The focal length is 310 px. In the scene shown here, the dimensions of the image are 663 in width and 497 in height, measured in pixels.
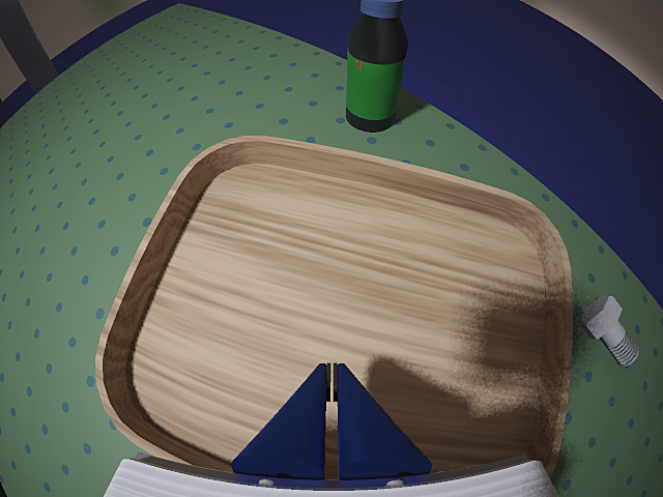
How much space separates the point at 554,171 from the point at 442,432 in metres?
1.553

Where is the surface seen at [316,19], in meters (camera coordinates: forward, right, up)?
(1.861, -0.110, 1.685)

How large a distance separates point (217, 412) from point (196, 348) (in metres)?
0.043

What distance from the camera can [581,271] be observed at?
204 mm

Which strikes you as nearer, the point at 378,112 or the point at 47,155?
the point at 378,112

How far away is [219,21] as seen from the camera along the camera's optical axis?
39.8cm

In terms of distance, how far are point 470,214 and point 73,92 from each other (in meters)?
0.588

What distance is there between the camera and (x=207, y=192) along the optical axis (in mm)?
233

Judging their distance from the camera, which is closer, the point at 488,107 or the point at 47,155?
the point at 47,155

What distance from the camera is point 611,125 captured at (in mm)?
1455

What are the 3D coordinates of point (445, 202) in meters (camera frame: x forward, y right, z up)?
(0.226, 0.087, 0.035)

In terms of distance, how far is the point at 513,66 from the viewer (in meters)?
1.647

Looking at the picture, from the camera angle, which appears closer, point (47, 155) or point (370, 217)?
point (370, 217)

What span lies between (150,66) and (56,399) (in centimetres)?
42.4

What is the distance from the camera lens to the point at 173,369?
0.174m

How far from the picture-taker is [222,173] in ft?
0.792

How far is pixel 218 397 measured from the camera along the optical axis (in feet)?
0.548

